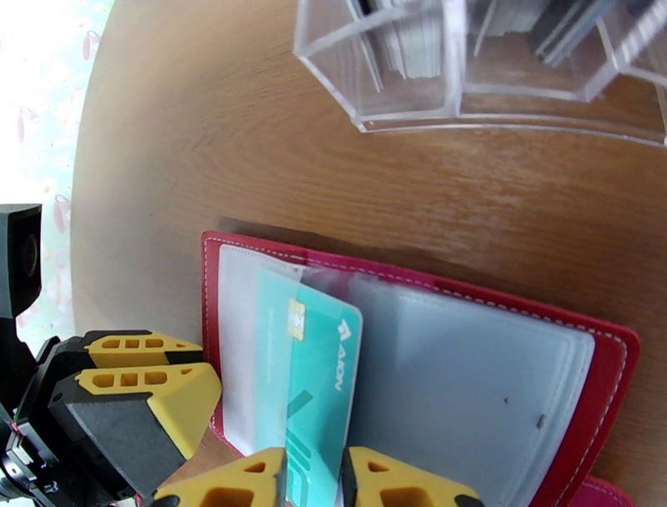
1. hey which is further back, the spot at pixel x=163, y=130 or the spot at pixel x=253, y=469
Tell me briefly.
The spot at pixel x=163, y=130 is further.
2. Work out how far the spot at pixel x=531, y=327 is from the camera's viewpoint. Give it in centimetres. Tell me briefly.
6.8 cm, roughly.
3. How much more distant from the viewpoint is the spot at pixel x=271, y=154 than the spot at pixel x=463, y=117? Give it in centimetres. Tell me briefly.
Something like 4.5 cm.
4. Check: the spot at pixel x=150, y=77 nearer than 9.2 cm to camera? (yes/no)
No.
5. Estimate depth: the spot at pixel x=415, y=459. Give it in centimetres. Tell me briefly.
Somewhere near 9.0 cm.
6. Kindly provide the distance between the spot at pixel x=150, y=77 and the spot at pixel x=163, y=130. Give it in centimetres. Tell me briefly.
My estimate is 6.6 cm.
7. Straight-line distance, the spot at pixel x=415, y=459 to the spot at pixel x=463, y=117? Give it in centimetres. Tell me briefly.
They're about 9.6 cm apart.
